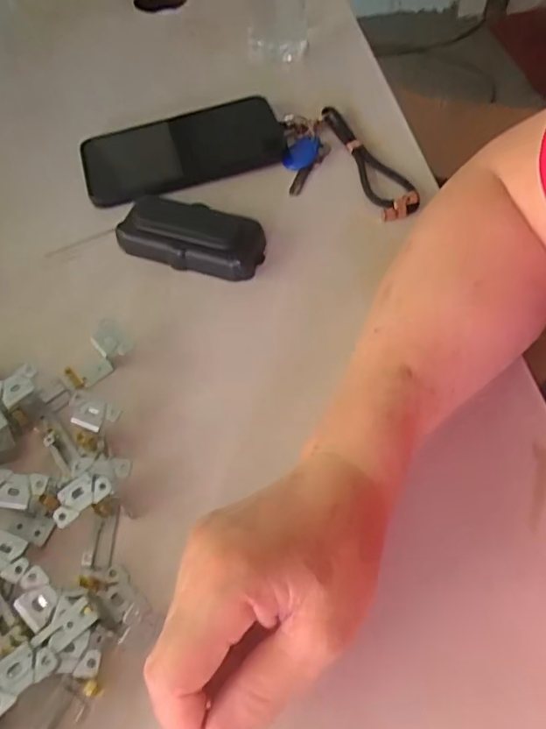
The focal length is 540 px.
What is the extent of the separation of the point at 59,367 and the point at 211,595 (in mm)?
210

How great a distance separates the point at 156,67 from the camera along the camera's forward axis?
58.6 cm

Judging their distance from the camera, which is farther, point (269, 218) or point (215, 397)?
point (269, 218)

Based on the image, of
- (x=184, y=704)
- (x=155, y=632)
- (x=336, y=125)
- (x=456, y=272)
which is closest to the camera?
(x=184, y=704)

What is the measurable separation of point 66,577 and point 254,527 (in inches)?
5.10

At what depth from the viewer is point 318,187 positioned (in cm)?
43.0

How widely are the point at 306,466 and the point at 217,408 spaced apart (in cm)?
9.0

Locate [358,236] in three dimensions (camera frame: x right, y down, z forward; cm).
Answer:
(6.3, -9.5, 40.4)

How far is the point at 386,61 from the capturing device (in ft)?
6.188

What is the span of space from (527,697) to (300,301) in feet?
0.844

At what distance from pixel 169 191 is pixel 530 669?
1.293ft

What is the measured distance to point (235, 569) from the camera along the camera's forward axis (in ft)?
0.712

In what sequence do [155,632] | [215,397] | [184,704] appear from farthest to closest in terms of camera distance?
[215,397]
[155,632]
[184,704]

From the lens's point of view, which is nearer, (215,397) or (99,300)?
(215,397)

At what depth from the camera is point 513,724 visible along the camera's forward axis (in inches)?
10.06

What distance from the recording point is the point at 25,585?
271 millimetres

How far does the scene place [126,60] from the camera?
58.5 centimetres

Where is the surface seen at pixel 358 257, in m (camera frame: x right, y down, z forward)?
(0.062, -0.078, 0.393)

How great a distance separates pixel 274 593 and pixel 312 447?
0.082m

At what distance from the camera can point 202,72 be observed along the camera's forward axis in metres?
0.581

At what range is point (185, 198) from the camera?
419mm

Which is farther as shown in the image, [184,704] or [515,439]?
[515,439]

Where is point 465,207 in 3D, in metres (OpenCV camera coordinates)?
(0.116, -0.094, 0.326)
